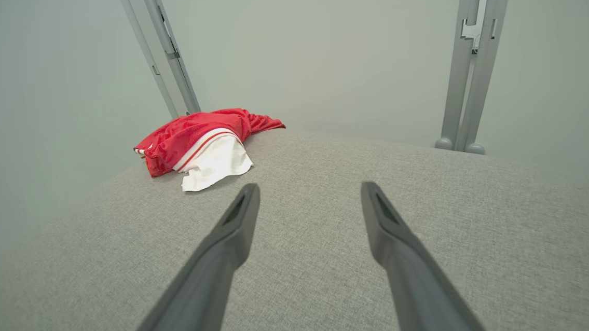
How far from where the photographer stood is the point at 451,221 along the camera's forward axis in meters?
0.238

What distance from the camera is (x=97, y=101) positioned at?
0.874m

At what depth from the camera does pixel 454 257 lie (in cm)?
20.5

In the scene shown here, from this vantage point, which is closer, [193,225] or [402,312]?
[402,312]

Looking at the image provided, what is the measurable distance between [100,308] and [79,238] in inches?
5.70

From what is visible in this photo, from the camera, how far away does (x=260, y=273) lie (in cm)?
22.8

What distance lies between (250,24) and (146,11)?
0.456 m

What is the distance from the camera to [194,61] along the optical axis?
3.387 feet

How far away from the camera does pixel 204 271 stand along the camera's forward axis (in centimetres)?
6.8

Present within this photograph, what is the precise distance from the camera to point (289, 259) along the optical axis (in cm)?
23.4

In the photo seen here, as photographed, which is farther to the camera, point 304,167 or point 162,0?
point 162,0

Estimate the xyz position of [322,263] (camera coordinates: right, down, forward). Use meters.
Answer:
(0.025, 0.086, 0.223)

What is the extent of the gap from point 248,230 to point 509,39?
62.7 centimetres

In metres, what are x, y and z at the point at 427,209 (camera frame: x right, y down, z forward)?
(0.136, 0.045, 0.256)

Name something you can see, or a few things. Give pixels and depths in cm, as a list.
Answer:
- garment [197,142]: 40.7 cm

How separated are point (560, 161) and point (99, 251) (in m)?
0.829

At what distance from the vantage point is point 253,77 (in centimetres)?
89.9

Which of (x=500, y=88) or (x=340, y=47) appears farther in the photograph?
(x=340, y=47)
